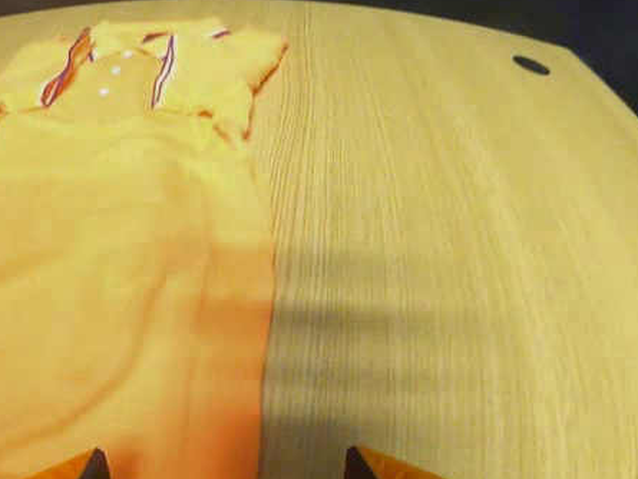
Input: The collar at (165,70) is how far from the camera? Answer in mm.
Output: 389 mm, roughly.
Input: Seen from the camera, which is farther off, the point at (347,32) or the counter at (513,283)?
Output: The point at (347,32) sits farther back.
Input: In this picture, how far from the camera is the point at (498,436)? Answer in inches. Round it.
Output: The camera is 7 in from the point at (498,436).
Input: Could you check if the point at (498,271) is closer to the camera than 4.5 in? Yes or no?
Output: No
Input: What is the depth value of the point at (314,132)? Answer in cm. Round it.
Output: It's 34 cm away.
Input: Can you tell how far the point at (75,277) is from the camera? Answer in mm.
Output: Close to 216 mm.
